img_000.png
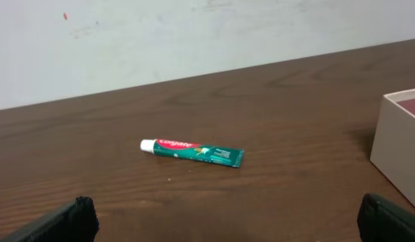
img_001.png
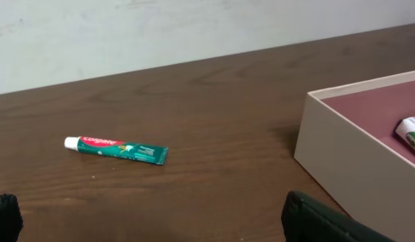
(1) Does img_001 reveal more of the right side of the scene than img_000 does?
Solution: yes
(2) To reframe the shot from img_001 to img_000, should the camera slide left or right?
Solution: left
